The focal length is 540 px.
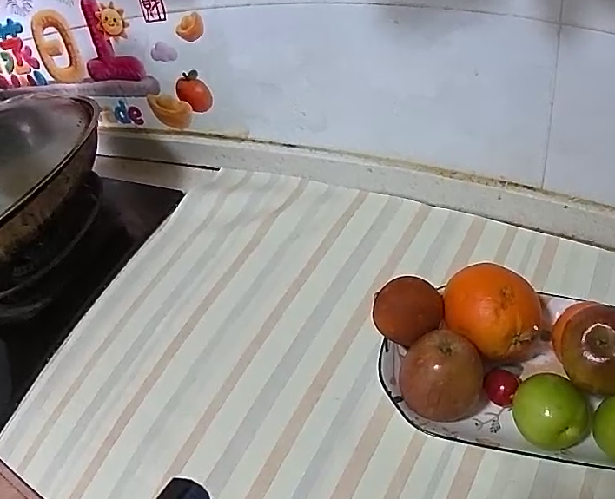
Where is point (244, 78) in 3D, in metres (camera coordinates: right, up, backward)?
(-0.081, 0.202, -0.610)

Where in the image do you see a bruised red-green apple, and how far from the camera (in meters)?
(610, 351), 0.303 meters

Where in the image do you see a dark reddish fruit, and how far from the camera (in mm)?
(407,309), 397 mm

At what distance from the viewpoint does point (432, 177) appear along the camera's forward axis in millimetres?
558

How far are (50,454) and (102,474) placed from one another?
0.239 ft

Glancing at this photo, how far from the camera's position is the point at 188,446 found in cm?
42.9

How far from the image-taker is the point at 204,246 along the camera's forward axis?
610 millimetres

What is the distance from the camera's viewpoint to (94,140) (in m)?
0.598

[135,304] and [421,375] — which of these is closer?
[421,375]

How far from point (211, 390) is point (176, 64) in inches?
16.21

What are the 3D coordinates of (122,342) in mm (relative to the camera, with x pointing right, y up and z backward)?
(-198, -90, -534)

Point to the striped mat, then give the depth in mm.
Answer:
(249,364), 478 mm

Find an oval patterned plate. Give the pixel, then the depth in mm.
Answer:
[414,411], 377 mm

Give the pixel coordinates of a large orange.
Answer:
(492, 311)

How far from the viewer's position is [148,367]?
0.501 meters

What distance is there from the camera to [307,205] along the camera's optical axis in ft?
2.050

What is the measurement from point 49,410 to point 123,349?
0.345ft

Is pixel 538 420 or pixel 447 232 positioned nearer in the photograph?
pixel 538 420

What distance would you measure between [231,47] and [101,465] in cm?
45.6

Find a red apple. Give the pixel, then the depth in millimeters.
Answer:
(442, 377), 355 millimeters

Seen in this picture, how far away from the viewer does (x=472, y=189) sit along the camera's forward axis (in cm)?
53.9

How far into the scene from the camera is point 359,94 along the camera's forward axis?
544 mm

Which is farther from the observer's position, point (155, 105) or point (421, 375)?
point (155, 105)
